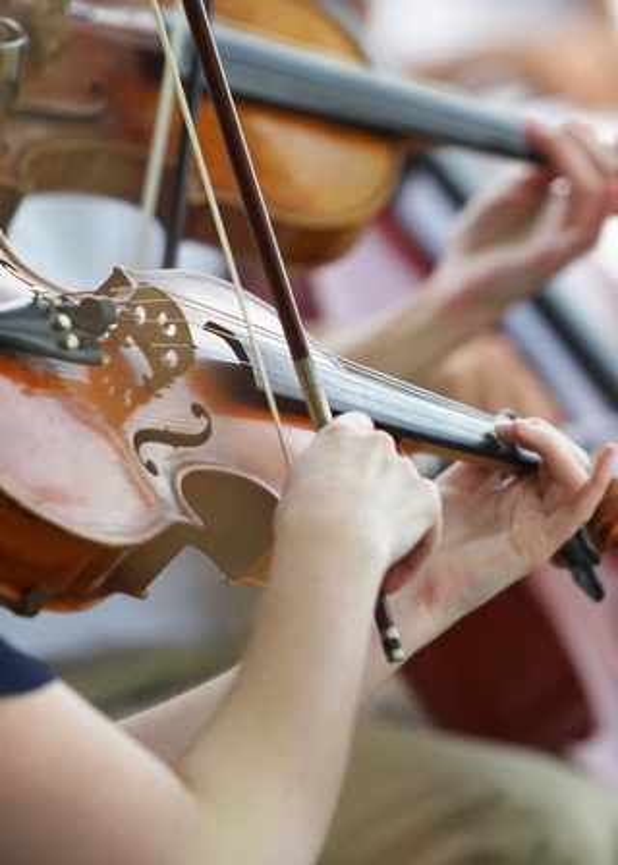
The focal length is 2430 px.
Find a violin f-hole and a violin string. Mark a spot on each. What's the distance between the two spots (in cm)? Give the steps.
Violin f-hole: at (172, 439), depth ≈ 136.1 cm
Violin string: at (319, 356), depth ≈ 147.5 cm
Gap across the image ≈ 9.7 cm
Depth gap = 147.5 - 136.1 = 11.4 cm
Total distance = √(gap across the image² + depth gap²) = √(9.7² + 11.4²) = 15.0 cm
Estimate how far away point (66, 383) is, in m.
1.33
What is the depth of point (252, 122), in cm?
204.9
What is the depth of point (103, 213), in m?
2.00
